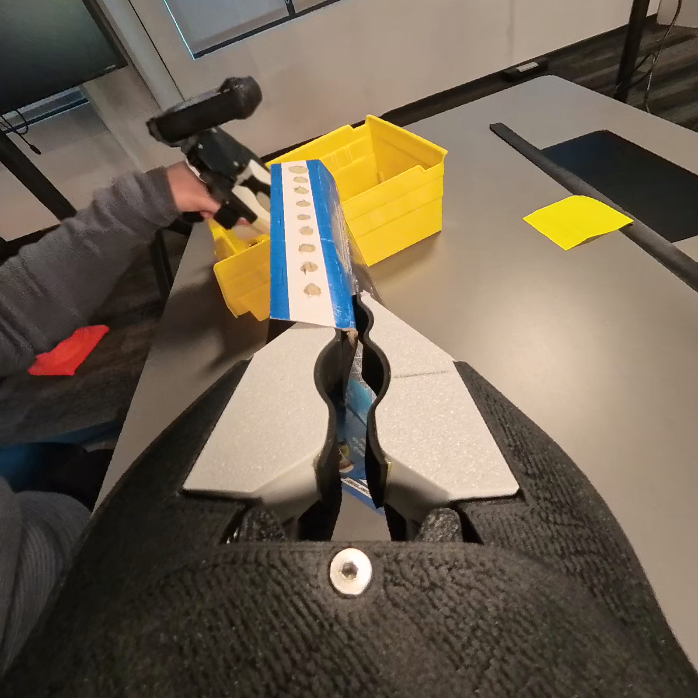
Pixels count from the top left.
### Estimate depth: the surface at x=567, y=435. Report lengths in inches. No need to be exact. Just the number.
10

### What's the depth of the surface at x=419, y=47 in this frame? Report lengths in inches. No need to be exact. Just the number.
91

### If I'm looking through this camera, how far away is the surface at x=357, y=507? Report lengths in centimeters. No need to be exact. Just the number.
28

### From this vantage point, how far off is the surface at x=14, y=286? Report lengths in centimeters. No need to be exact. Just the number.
39

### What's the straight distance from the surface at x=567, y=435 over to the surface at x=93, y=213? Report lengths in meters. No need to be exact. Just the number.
0.52

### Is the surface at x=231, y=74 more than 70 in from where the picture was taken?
yes

